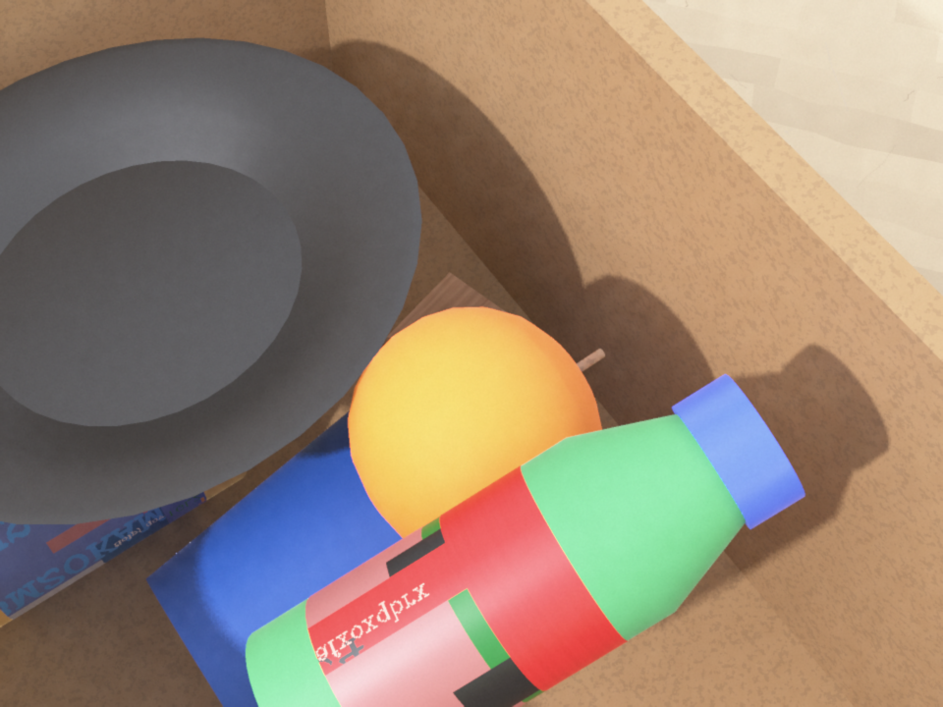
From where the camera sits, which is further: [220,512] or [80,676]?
[220,512]

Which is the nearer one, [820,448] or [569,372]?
[569,372]

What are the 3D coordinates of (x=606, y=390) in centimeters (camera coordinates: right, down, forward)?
(4.6, 1.3, 43.3)

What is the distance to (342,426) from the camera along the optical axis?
0.365 m

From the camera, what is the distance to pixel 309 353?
12.55 inches

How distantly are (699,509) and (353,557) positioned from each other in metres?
0.118

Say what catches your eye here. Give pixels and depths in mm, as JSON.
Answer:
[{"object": "bottle", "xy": [534, 568], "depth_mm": 248}]

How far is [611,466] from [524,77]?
5.86 inches

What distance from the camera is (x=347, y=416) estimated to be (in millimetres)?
370

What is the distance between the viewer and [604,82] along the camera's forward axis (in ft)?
1.063

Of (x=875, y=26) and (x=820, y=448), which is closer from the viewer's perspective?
(x=820, y=448)

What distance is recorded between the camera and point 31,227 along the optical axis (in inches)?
14.35

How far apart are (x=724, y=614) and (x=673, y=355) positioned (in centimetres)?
9.4

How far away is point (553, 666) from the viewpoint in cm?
25.4

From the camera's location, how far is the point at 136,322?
341 mm

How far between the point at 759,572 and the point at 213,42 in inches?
9.27

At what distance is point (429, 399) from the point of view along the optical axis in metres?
0.285

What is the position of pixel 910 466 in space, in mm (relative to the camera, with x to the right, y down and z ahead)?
(103, 27, 297)
